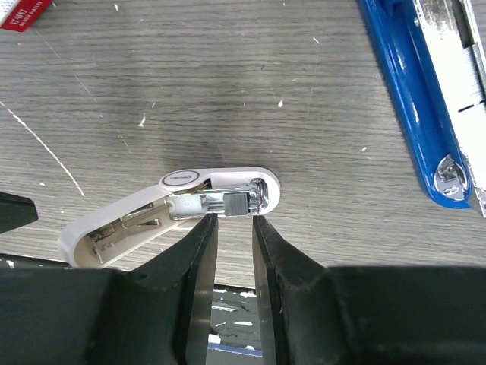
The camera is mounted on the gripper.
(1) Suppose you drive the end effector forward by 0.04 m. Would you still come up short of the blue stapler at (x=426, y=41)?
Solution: nope
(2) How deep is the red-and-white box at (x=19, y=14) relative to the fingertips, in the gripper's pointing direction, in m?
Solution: ~0.075 m
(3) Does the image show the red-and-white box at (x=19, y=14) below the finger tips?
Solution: nope
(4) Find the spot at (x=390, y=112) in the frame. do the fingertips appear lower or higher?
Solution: lower
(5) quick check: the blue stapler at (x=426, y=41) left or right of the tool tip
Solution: right
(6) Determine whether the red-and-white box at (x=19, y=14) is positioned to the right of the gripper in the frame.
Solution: nope
